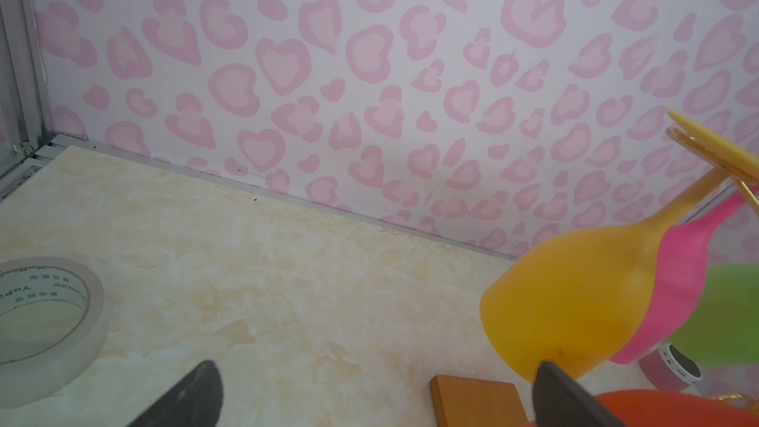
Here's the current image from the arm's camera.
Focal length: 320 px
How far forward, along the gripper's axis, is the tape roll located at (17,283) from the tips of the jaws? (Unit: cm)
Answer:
Looks like 15.3 centimeters.
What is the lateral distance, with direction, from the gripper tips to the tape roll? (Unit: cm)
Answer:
Around 30.0 centimeters left.
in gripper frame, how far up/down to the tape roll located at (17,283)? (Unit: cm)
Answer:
Move 9.4 centimeters down.
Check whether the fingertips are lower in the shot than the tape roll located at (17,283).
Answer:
Yes.
